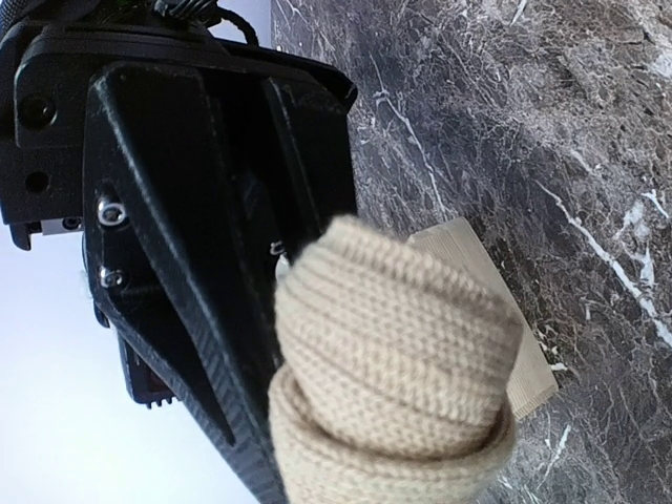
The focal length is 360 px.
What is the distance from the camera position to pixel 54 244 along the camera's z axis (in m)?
0.645

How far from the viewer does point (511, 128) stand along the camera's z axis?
197mm

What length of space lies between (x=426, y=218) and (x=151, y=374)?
0.280 m

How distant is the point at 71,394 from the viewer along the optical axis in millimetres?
540

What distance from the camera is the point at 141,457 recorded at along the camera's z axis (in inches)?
20.43

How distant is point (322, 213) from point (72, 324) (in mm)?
745

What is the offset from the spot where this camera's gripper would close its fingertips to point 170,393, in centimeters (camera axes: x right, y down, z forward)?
(-7.1, 0.7, 4.7)

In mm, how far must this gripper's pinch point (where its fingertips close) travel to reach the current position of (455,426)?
67

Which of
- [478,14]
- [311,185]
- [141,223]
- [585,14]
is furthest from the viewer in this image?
[478,14]

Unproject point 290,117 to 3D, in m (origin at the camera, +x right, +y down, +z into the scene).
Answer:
(-0.008, -0.029, 0.072)

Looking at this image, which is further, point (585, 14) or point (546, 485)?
point (546, 485)

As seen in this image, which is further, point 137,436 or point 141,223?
point 137,436

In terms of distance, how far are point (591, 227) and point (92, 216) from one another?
0.720ft

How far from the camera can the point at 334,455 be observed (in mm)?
35

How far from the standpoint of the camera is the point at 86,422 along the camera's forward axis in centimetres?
52.5

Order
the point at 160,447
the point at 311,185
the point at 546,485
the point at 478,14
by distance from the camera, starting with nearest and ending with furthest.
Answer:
the point at 311,185
the point at 478,14
the point at 546,485
the point at 160,447

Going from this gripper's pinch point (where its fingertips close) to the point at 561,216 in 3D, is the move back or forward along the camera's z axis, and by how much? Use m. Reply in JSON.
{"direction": "forward", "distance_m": 0.091}

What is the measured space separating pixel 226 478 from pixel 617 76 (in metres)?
0.698

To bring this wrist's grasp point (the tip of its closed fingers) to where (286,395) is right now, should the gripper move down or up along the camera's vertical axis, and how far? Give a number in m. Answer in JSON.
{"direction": "up", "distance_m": 0.037}

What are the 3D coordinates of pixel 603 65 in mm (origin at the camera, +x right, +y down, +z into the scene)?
(132, -90, 120)

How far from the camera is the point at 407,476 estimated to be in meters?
0.034

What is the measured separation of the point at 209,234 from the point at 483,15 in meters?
0.224

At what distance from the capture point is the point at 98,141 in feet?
0.165

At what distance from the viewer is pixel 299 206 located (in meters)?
0.069

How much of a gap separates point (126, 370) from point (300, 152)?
116 millimetres

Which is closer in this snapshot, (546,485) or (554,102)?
(554,102)

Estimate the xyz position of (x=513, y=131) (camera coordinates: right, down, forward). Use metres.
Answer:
(0.117, -0.076, 0.197)
